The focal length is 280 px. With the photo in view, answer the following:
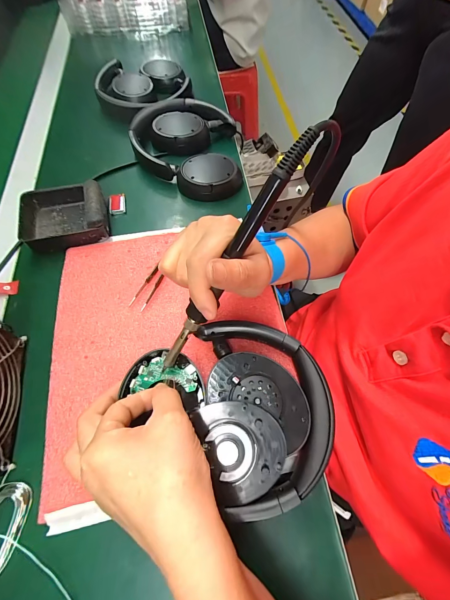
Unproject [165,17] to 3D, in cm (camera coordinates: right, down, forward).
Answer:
(-13.2, -63.1, 60.8)

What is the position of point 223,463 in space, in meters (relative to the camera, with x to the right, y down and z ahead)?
(-0.001, 0.120, 0.206)

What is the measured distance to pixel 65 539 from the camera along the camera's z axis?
22.0cm

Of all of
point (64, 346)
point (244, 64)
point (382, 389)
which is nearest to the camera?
point (382, 389)

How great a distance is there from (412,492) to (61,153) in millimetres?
639

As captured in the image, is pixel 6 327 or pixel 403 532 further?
pixel 6 327

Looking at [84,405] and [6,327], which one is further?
[6,327]

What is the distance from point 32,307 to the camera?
0.314m

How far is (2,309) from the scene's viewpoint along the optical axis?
305 millimetres

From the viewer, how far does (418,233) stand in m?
0.226

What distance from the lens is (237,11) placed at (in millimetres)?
976

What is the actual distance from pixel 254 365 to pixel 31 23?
121.8 centimetres

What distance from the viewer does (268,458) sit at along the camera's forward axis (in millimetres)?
209

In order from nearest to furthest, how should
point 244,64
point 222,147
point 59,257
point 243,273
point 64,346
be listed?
point 243,273 < point 64,346 < point 59,257 < point 222,147 < point 244,64

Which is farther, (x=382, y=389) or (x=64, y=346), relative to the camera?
(x=64, y=346)

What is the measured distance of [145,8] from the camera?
59.0cm

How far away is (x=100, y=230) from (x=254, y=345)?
0.226m

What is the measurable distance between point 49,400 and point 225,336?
170 millimetres

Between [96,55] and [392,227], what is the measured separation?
2.513 ft

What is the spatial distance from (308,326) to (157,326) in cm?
22.5

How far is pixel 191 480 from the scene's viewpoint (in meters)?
0.159

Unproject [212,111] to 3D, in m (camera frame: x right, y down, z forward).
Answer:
(-0.019, -0.304, 0.441)

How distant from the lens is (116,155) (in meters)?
0.493
